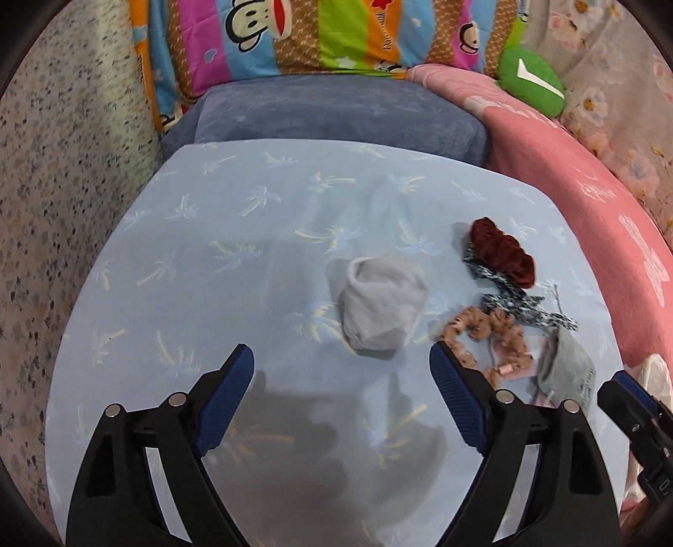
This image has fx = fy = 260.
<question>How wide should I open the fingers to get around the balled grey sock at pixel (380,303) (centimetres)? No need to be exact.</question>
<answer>5 cm</answer>
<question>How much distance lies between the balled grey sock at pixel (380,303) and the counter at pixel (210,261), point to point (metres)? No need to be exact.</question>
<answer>0.16 m</answer>
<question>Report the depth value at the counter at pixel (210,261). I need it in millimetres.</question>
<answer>210 mm</answer>
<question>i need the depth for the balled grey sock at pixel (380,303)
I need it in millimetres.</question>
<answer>145 mm</answer>
